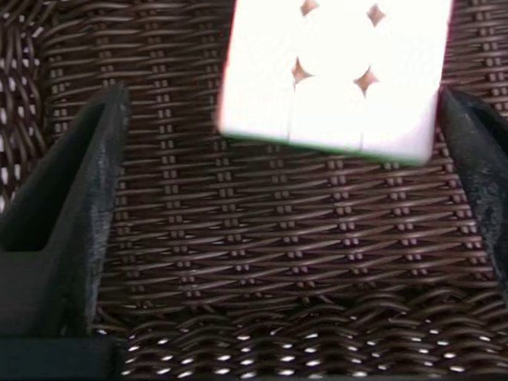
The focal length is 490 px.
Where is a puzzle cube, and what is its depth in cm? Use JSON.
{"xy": [337, 46], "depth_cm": 14.1}
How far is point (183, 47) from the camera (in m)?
0.203
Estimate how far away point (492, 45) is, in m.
0.194
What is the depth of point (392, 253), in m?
0.191
